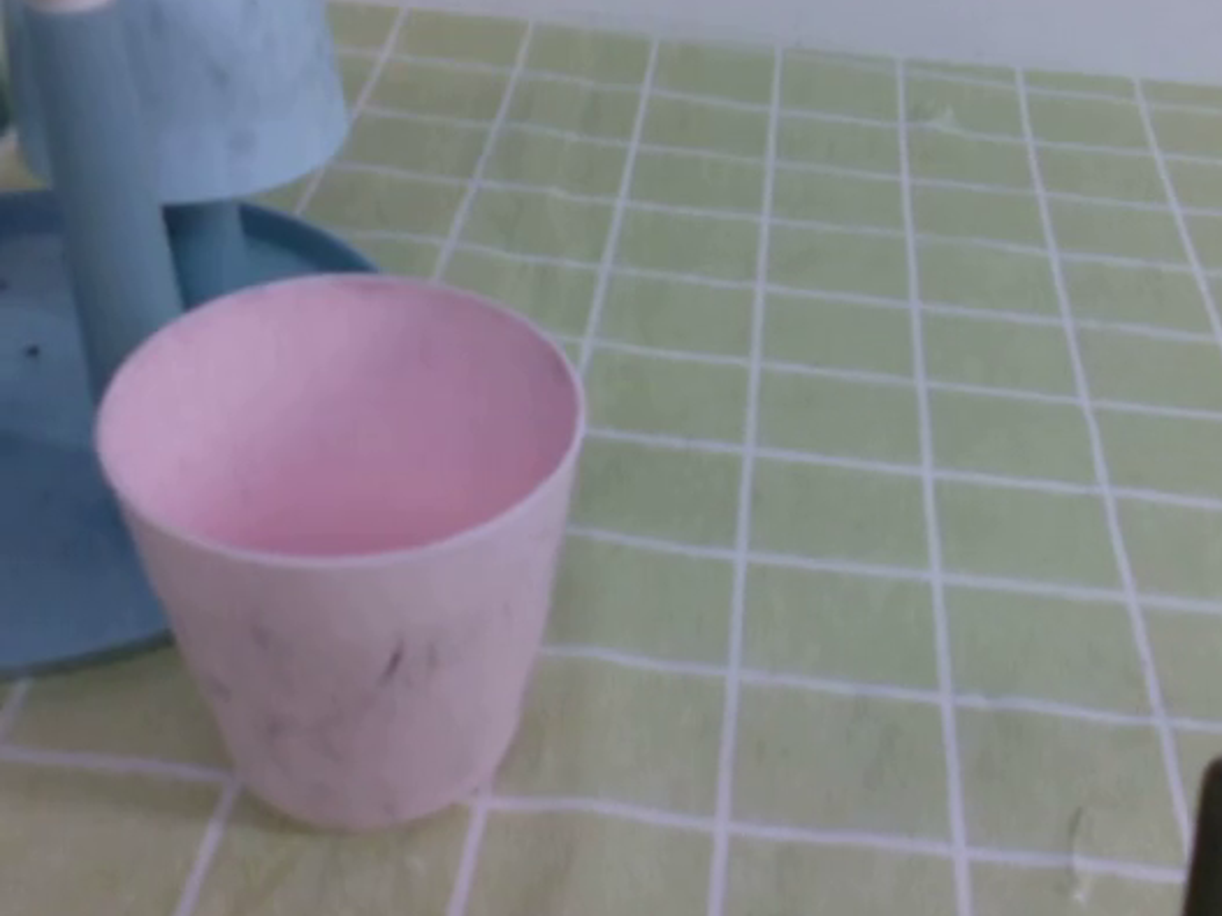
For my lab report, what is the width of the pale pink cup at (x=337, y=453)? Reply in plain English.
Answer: A grasp on the pale pink cup at (x=337, y=453) requires a jaw opening of about 7.2 cm.
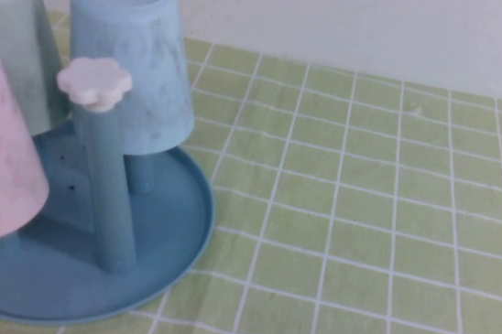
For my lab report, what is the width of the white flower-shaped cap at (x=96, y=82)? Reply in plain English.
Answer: A grasp on the white flower-shaped cap at (x=96, y=82) requires a jaw opening of about 3.0 cm.
